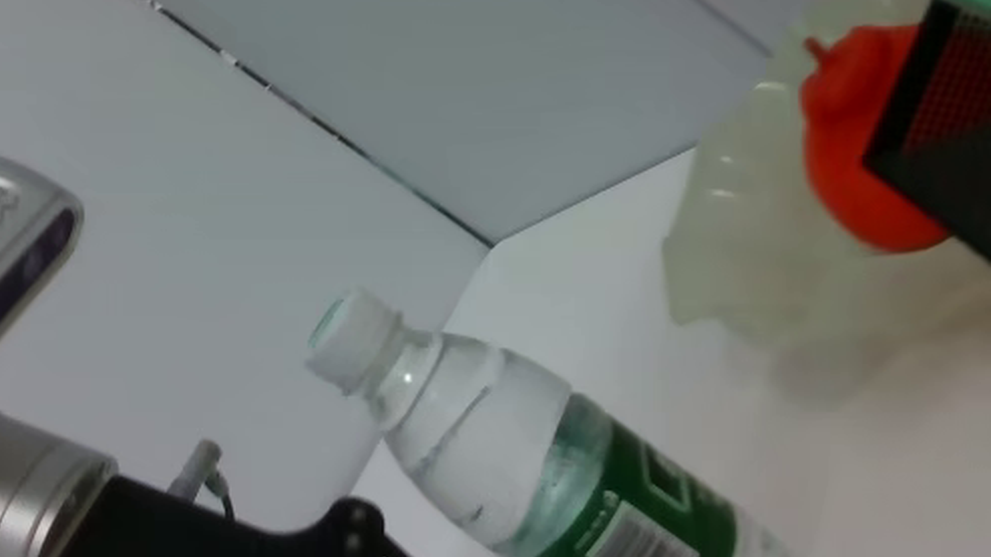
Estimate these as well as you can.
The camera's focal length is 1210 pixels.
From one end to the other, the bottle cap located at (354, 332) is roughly 3 centimeters.
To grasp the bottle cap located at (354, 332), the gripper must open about 2 centimeters.
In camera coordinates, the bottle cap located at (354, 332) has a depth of 39 centimeters.
